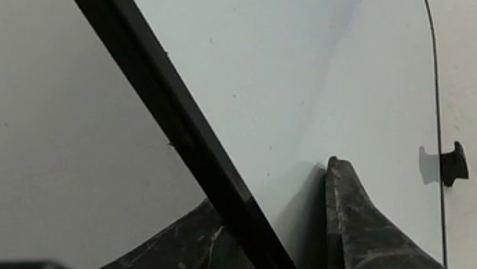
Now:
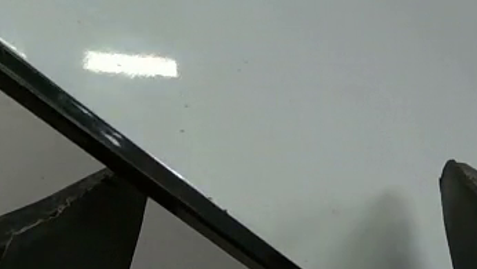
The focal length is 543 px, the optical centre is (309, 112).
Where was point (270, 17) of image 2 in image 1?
hidden
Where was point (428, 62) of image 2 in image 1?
hidden
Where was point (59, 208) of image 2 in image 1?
on the gripper
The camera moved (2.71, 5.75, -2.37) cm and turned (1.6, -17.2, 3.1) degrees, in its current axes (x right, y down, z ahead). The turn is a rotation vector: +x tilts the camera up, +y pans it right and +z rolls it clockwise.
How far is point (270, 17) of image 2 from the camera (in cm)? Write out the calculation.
In image 1: hidden, so can't triangulate
Estimated depth ≈ 14.9 cm
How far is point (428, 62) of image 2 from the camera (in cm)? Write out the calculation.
In image 1: hidden, so can't triangulate
Estimated depth ≈ 20.1 cm
